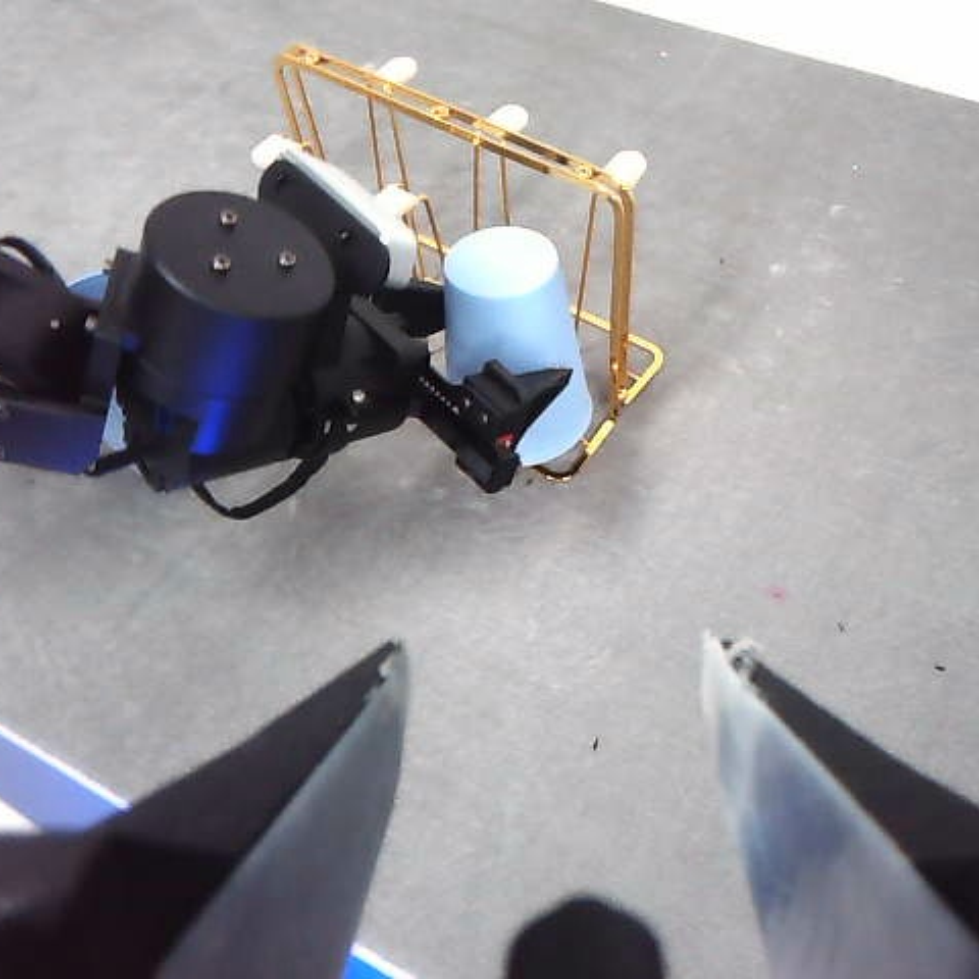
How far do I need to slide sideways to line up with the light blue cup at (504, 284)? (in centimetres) From here, 3.2 centimetres left.
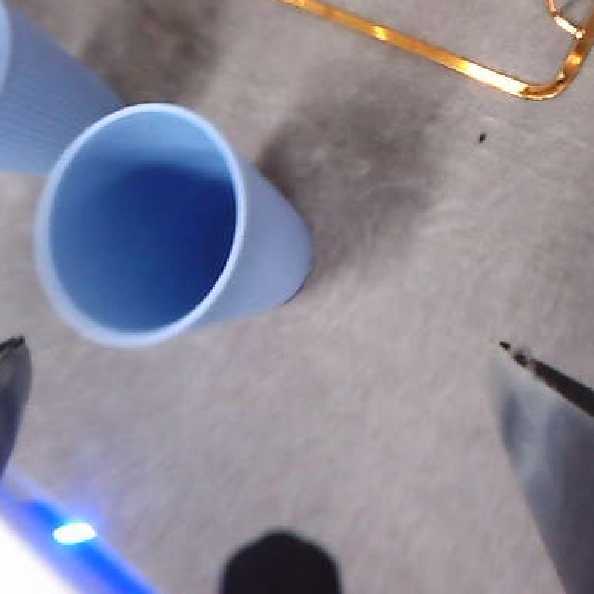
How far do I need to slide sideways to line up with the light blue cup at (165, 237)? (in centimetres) From here, 4.9 centimetres left.
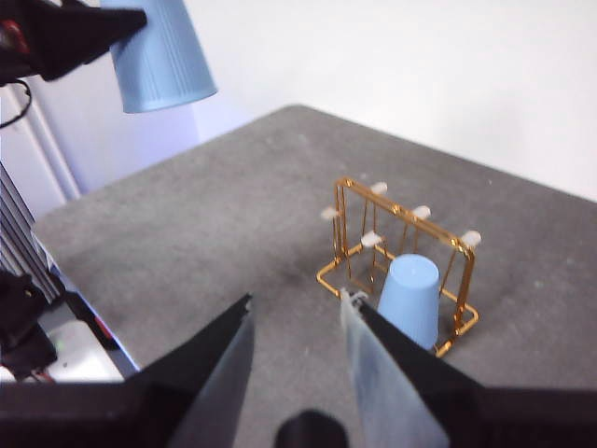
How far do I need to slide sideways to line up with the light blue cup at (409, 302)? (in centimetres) From here, 11.7 centimetres right.
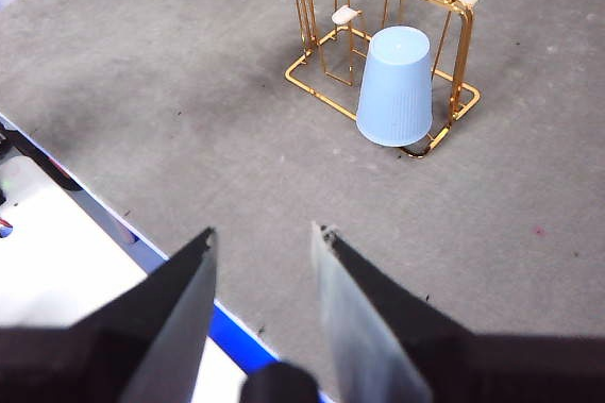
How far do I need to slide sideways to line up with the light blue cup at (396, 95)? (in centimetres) From here, 11.8 centimetres right.
